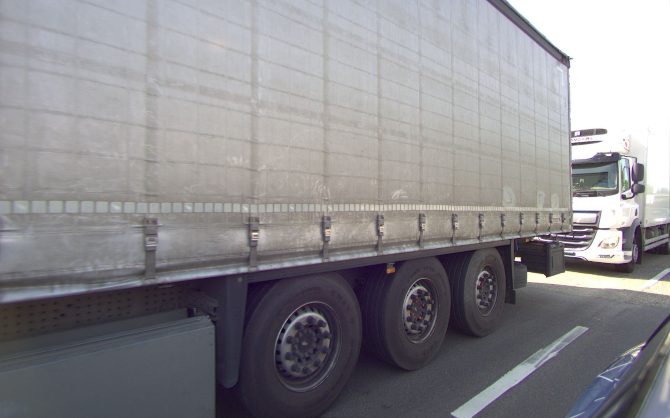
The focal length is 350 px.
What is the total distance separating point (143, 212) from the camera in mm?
1710

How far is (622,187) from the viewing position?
25.6ft

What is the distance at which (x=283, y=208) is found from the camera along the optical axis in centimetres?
208

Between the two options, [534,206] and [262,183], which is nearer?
[262,183]

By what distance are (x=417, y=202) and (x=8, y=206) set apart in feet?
8.54

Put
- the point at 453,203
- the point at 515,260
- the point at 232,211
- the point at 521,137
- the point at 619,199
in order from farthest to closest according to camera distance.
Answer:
the point at 619,199 → the point at 515,260 → the point at 521,137 → the point at 453,203 → the point at 232,211

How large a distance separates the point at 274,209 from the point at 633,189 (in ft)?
32.1

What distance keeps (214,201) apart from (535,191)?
4548mm

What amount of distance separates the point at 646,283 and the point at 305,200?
27.5 ft

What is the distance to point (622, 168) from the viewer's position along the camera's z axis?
25.7 feet

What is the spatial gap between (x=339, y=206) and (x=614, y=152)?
8670mm

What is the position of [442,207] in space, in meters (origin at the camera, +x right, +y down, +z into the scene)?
(1.03, 0.02, 3.21)

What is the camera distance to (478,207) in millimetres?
3789

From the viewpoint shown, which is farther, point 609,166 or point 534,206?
point 609,166

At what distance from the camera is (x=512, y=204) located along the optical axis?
436 centimetres

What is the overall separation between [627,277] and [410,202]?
7.85 metres

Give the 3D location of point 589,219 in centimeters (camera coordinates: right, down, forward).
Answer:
(615, 33, 823)

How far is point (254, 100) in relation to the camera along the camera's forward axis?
2058 millimetres

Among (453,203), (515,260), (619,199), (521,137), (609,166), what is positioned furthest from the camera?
(609,166)

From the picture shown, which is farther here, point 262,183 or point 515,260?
point 515,260

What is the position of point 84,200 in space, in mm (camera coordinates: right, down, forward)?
(-1046, -18, 1473)

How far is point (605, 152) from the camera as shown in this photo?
8.16 meters

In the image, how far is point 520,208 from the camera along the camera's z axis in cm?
436
